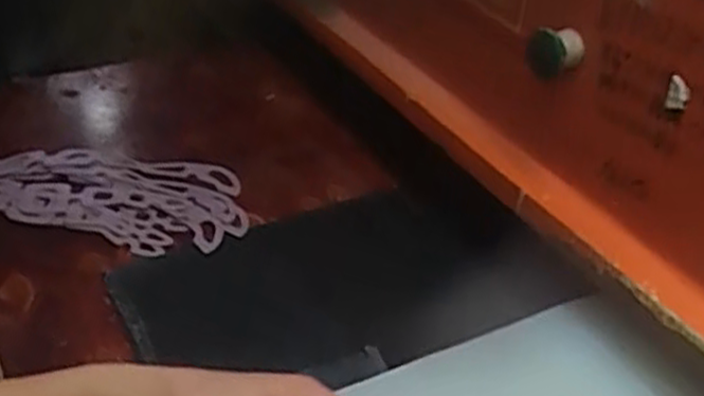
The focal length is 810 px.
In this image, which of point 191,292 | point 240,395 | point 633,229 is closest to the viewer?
point 240,395

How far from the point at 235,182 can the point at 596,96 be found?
376 millimetres

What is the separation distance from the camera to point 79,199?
75.8cm

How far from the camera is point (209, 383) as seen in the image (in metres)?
0.36

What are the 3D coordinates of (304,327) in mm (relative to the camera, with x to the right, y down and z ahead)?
(-40, 107, 674)

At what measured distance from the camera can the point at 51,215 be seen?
74.3 centimetres

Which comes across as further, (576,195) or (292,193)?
(292,193)

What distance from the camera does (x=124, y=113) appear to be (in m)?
1.00

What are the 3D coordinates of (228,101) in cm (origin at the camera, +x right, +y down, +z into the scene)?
(-14.3, -11.1, 92.9)

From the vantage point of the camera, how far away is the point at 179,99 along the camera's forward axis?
98.0 cm

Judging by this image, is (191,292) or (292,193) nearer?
(191,292)

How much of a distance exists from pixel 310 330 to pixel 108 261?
7.43 inches

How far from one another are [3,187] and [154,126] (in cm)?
24.6

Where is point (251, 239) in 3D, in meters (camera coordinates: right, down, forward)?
(-0.092, 0.038, 0.741)

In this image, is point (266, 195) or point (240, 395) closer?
point (240, 395)

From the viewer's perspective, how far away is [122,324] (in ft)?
2.10

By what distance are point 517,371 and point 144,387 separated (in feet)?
1.16

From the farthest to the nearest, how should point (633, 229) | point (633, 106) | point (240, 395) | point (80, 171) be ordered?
point (80, 171) > point (633, 229) > point (633, 106) > point (240, 395)

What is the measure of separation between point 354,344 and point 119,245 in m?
0.24

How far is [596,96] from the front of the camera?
557 mm

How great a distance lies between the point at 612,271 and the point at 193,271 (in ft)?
1.15

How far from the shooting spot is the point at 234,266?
711 mm

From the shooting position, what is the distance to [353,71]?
32.23 inches
